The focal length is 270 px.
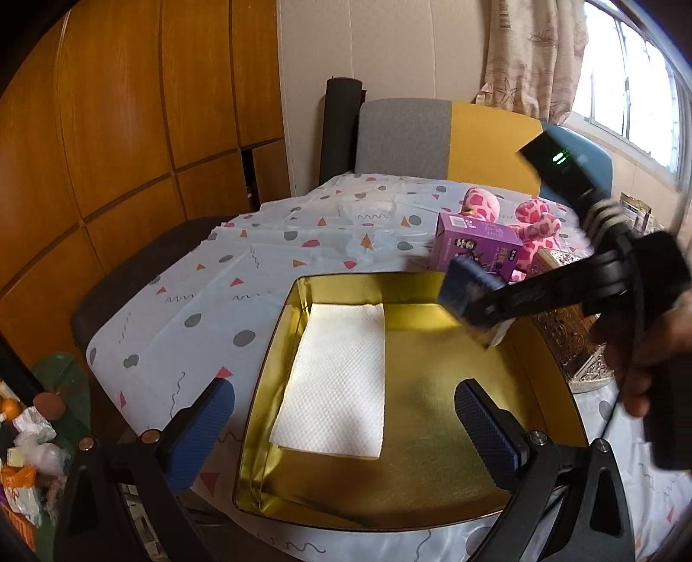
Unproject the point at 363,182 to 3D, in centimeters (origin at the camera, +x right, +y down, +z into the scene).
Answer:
(6.7, -40.0, 82.4)

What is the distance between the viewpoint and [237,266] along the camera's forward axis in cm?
47.3

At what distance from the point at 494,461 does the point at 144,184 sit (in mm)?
991

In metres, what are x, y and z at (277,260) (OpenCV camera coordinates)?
(-0.121, -0.076, 0.474)

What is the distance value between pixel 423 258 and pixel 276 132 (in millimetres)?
1226

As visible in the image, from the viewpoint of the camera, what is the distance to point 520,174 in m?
0.751

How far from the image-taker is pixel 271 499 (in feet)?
0.559

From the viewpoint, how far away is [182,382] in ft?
0.884

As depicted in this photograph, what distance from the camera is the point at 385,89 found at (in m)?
0.957

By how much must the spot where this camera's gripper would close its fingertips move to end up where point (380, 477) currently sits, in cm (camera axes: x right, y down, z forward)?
(3.1, 11.2, 5.6)

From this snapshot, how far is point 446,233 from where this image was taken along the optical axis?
12.24 inches

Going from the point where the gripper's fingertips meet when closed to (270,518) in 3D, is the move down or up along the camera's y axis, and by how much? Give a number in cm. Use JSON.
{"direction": "down", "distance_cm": 10.9}

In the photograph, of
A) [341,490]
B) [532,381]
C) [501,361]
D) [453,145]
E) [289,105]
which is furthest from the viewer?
[289,105]

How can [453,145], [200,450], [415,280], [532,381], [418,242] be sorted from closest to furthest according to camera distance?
[200,450], [532,381], [415,280], [418,242], [453,145]

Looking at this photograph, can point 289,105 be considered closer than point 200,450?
No

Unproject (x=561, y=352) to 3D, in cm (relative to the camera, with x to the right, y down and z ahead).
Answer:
(24.3, 5.6, 22.0)

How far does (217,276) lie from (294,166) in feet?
3.926

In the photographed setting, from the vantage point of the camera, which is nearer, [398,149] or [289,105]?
[398,149]

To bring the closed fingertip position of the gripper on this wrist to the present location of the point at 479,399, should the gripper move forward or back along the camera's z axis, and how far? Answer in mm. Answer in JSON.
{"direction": "back", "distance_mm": 44}

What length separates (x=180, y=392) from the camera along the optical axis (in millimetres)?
257

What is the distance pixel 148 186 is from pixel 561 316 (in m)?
1.056

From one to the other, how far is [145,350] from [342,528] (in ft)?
1.160

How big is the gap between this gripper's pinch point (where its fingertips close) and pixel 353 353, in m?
0.160

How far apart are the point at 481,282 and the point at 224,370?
28.5 centimetres

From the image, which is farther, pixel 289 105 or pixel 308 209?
pixel 289 105

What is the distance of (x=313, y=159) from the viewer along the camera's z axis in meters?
1.326

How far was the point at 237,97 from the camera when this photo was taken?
0.848 meters
